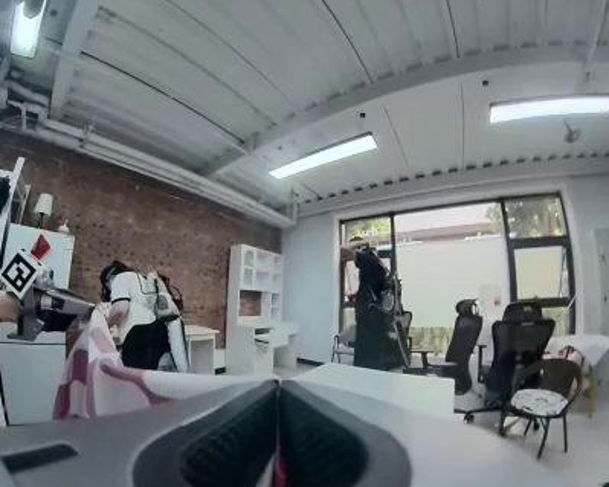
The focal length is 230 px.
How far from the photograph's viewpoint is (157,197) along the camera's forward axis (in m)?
2.61

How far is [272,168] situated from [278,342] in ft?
7.16

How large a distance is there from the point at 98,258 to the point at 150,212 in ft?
2.77

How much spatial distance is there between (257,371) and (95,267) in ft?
7.75

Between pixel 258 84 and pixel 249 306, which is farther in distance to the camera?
pixel 249 306

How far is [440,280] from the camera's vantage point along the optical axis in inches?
128.43

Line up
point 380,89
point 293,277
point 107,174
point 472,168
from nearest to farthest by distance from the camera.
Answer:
point 380,89 < point 107,174 < point 472,168 < point 293,277

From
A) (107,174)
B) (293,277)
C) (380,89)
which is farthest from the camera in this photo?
(293,277)

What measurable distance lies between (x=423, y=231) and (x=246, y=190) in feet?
9.85

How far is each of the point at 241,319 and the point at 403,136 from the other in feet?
10.62

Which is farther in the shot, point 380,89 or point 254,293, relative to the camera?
point 254,293

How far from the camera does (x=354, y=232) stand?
418.0 cm

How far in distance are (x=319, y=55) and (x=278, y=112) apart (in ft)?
2.43

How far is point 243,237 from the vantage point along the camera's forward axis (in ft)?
12.35

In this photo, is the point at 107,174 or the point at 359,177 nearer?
the point at 107,174

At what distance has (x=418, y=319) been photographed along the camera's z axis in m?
3.29

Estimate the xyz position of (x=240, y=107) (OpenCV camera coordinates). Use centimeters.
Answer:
(-61.2, -136.7, 209.0)

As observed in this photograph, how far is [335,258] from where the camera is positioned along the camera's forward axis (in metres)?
3.98

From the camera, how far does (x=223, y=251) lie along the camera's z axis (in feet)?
11.10

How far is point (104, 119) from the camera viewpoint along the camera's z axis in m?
1.89

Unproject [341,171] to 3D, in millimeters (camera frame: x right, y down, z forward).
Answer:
(539, -1049, 3317)

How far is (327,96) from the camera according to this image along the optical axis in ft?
6.57

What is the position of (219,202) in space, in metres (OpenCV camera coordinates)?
(-1.294, -0.647, 3.356)
